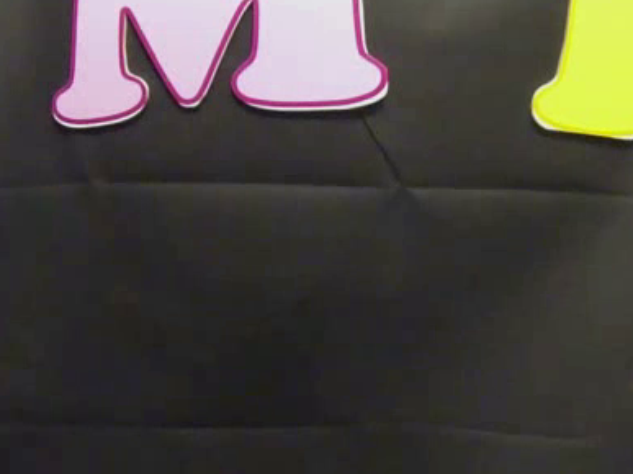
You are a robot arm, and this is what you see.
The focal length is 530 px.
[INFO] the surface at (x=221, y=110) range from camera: 51.7 centimetres
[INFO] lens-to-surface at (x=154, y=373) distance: 60.8 centimetres
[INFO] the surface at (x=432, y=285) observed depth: 55.4 centimetres
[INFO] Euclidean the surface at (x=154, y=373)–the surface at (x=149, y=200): 24.2 centimetres
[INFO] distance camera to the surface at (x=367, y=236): 54.5 centimetres
